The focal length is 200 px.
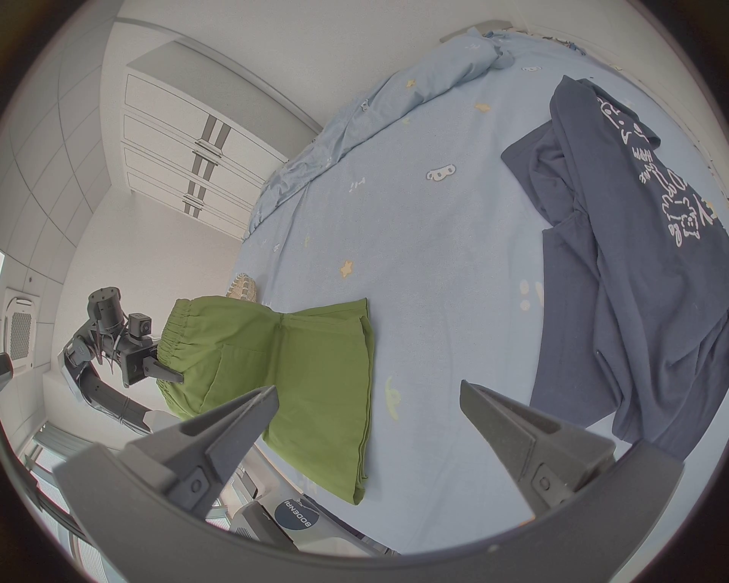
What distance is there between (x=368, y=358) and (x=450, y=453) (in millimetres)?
155

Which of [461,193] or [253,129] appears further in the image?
[253,129]

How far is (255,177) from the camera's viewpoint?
1.329 meters

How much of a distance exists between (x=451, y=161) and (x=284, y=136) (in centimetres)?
146.6

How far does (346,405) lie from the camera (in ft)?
0.844

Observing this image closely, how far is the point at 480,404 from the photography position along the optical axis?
6.9 centimetres

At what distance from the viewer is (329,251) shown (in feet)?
1.413

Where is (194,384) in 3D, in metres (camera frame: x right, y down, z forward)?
(-0.258, 0.140, 0.226)

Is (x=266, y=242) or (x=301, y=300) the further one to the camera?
(x=266, y=242)

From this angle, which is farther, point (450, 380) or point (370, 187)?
point (370, 187)

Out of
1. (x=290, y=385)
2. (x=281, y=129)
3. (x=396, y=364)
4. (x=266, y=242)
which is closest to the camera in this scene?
(x=396, y=364)

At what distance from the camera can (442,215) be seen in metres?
0.265

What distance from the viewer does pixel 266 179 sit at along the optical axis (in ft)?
4.456

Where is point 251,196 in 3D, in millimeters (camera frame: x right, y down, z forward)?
(-1012, -875, 1532)

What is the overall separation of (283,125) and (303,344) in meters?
1.645

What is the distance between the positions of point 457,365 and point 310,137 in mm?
1840

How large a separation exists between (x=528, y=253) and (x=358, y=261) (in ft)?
0.859

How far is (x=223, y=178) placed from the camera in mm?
1316

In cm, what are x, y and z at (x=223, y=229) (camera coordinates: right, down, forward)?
(-173.2, -77.8, 205.1)

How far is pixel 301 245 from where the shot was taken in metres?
0.540

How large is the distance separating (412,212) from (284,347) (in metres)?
0.362

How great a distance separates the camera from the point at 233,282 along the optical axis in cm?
69.3

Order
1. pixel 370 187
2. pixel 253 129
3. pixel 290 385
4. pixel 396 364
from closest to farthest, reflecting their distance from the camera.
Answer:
pixel 396 364
pixel 290 385
pixel 370 187
pixel 253 129
